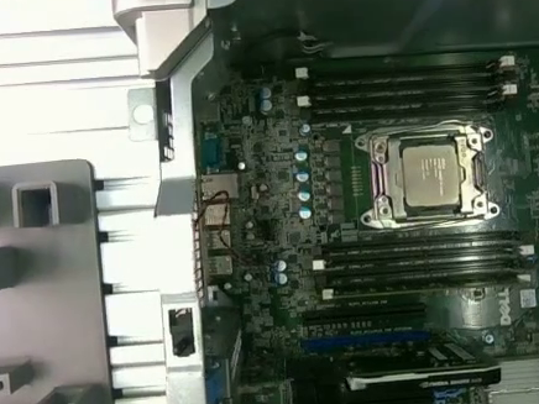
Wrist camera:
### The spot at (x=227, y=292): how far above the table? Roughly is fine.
18 mm

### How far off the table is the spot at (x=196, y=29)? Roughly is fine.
162 mm

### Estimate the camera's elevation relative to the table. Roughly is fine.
373 mm

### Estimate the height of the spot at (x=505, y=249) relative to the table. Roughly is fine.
17 mm

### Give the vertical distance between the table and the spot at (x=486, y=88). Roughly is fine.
18 mm

